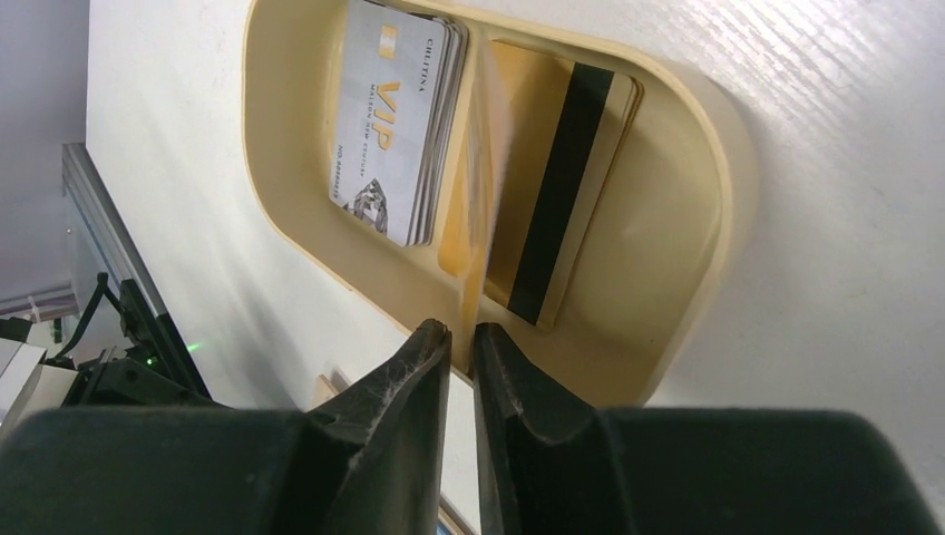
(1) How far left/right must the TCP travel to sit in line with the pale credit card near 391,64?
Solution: 2.6 centimetres left
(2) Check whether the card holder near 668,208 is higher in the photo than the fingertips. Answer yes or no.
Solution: yes
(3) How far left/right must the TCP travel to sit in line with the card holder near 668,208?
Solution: 5.7 centimetres right
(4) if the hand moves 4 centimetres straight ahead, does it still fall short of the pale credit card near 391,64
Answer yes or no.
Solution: yes
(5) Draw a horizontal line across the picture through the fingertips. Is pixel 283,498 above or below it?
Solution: below
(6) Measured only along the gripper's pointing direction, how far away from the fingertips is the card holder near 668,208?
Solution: approx. 1.4 centimetres
